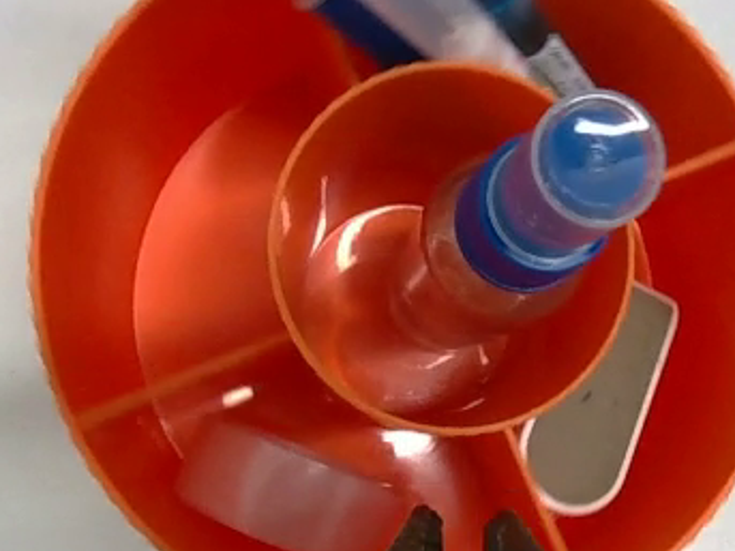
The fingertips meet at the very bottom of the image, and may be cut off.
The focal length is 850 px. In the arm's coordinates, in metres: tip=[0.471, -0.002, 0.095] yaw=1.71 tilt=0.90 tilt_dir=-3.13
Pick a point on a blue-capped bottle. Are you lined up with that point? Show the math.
Blue-capped bottle: pixel (513, 228)
Going straight down, the gripper lands at: (409, 492)
Gap right in the picture ≈ 0.004 m
Gap up in the picture ≈ 0.047 m
Picture right, in the arm's axes = (cos(yaw), sin(yaw)) = (cos(1.71), sin(1.71)) = (-0.139, 0.990)
Picture up, in the arm's axes = (-sin(yaw), cos(yaw)) = (-0.990, -0.139)
Move = gap right · picture right + gap up · picture up = 0.004 · (-0.139, 0.990) + 0.047 · (-0.990, -0.139) = (-0.047, -0.003) m
New position = tip + move = (0.471, -0.002) + (-0.047, -0.003) = (0.424, -0.005) m
Distance to move = √((-0.047)² + (-0.003)²) = 0.047 m
Lined up (within 0.02 m)? 0.047 ≥ 0.02, so no
